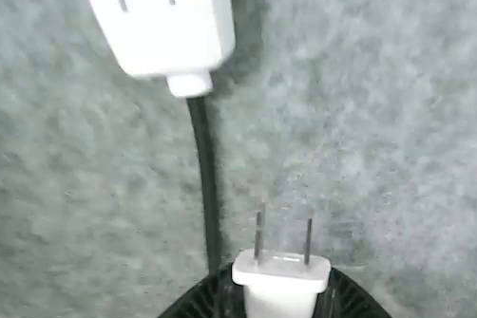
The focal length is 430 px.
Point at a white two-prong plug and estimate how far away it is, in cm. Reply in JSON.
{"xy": [283, 283], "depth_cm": 11.7}
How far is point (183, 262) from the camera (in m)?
0.159
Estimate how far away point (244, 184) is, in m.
0.141
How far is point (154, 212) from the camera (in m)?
0.150
